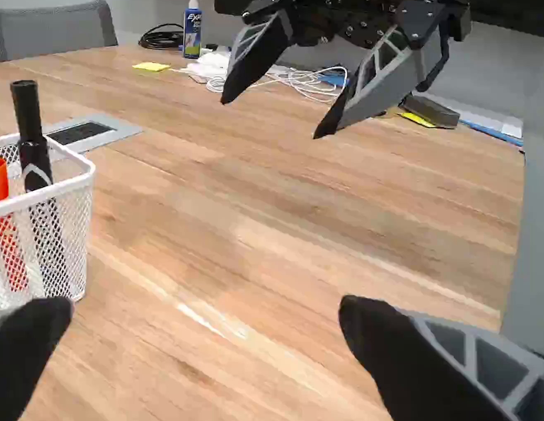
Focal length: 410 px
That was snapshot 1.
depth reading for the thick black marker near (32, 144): 21.5 cm
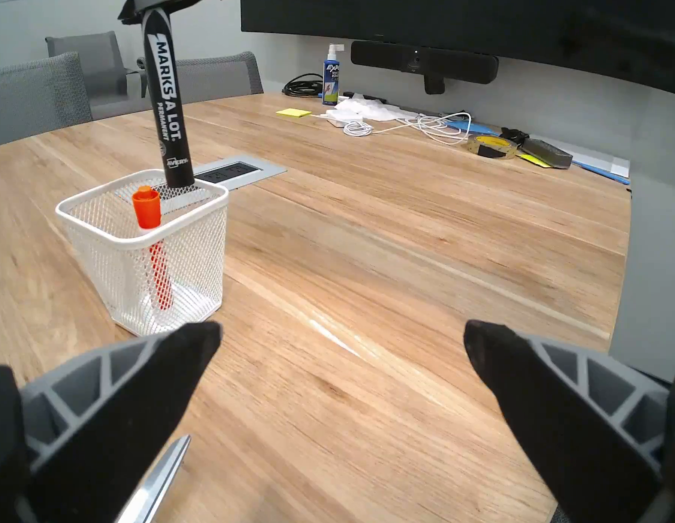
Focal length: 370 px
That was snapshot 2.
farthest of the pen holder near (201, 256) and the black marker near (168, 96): the pen holder
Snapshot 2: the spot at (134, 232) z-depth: 30.2 cm
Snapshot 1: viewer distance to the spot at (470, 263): 41.8 cm
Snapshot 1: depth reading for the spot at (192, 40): 113.4 cm
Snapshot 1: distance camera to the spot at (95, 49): 114.3 cm
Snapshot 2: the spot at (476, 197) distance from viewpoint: 57.6 cm
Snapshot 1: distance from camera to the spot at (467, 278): 39.3 cm
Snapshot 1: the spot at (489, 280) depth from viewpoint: 39.8 cm
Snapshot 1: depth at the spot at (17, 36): 96.4 cm
